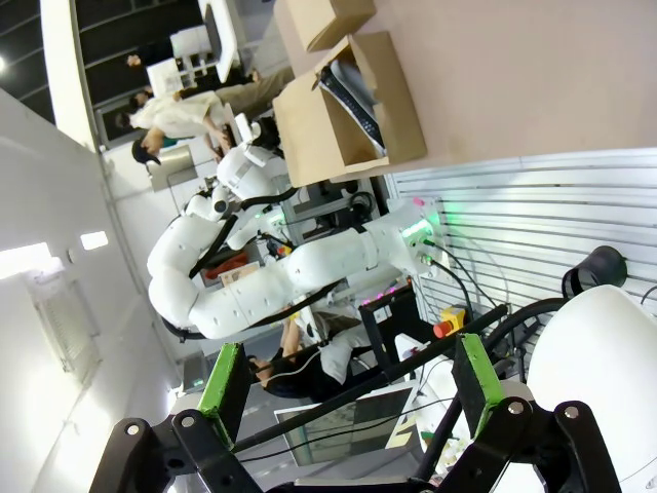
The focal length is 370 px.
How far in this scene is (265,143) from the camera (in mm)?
969

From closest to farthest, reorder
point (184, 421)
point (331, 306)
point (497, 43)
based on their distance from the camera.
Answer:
point (184, 421)
point (497, 43)
point (331, 306)

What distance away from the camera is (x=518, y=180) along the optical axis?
640 mm

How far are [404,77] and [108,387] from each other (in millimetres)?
3207

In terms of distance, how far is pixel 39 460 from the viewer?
1277 mm

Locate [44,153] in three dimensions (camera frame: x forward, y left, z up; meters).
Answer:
(3.059, 3.028, 1.072)

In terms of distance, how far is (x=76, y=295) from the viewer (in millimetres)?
2836

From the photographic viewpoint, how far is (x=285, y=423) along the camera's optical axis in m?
0.521

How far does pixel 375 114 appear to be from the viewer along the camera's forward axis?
647 millimetres

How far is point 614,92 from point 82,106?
267.83 inches

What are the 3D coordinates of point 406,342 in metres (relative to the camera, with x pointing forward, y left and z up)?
(1.130, -0.240, -0.275)

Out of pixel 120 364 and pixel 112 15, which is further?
pixel 112 15

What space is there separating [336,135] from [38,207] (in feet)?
10.468

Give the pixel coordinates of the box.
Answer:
(349, 114)

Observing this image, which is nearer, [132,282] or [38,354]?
[38,354]

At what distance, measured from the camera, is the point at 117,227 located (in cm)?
542.1

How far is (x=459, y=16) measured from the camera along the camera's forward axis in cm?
44.1

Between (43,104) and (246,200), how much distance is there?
20.487 ft
